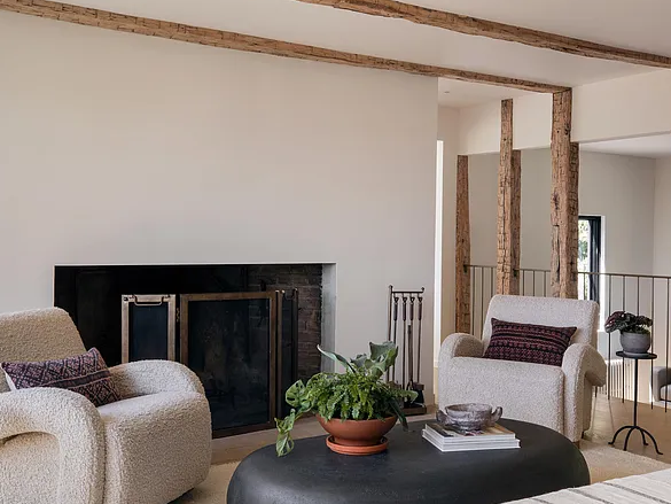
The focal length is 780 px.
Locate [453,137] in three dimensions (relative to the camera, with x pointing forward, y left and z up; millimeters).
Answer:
(7680, -1166, 1132)

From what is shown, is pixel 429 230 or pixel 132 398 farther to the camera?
pixel 429 230

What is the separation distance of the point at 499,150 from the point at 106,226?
13.0 ft

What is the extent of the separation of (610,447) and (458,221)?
351 centimetres

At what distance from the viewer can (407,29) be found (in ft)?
15.3

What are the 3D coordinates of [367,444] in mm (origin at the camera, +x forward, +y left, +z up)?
(2873, -119, -710)

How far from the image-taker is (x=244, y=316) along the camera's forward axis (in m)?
4.90

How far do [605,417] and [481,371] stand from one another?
142cm

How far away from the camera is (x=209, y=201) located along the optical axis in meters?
4.87

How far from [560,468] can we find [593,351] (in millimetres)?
1656

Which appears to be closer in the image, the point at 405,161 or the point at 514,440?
the point at 514,440

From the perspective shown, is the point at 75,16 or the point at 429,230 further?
the point at 429,230

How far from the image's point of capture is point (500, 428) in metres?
3.10

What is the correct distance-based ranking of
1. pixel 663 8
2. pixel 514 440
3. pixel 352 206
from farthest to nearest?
pixel 352 206, pixel 663 8, pixel 514 440

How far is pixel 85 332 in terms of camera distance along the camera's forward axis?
4.58m

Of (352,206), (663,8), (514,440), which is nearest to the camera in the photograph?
(514,440)

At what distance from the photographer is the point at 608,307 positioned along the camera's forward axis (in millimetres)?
9856

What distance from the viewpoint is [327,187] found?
5337 millimetres

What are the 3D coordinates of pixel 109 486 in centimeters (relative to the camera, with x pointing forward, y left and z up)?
(292, 83, -86)

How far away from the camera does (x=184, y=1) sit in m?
4.19

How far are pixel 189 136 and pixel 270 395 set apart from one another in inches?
66.5

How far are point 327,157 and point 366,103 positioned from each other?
515mm

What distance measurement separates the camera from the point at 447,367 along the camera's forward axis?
4567mm
